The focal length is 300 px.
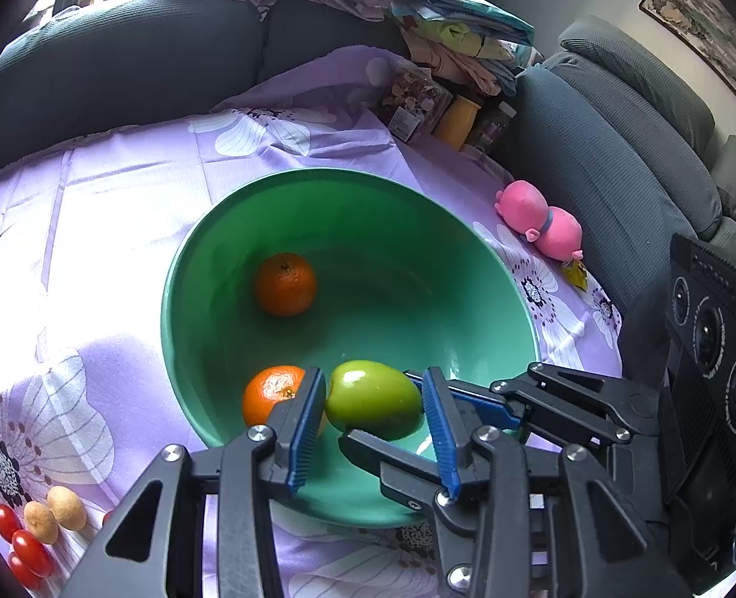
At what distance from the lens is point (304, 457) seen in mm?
79

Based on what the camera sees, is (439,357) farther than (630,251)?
No

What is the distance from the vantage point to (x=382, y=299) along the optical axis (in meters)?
0.234

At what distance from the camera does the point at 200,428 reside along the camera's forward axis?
83 millimetres

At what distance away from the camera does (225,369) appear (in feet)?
0.516

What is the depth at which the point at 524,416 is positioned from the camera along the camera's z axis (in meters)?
0.111

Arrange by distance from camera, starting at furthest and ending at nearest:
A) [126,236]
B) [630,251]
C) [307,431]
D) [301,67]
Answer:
1. [630,251]
2. [301,67]
3. [126,236]
4. [307,431]

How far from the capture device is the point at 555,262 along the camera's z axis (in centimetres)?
47.7

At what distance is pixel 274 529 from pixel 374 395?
8.1cm

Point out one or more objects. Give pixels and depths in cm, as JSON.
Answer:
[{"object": "purple flowered cloth", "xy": [130, 186], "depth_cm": 20.7}, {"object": "packet", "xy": [415, 104], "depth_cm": 40.9}, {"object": "pink plush toy", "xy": [538, 220], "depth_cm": 41.6}, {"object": "large green bowl", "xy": [356, 181], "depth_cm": 19.5}, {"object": "green apple", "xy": [374, 398], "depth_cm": 10.7}]

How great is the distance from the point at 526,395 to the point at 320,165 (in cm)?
30.4

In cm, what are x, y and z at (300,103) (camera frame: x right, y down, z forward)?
(-10.7, -30.5, 39.2)

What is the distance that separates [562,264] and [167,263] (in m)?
0.582

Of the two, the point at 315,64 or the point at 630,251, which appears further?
the point at 630,251

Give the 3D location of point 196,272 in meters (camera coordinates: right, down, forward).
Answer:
(-0.084, -0.013, 0.131)

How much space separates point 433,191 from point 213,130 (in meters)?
0.302

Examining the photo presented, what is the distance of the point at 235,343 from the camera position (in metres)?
0.171

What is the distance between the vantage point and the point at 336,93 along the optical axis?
40.7 centimetres
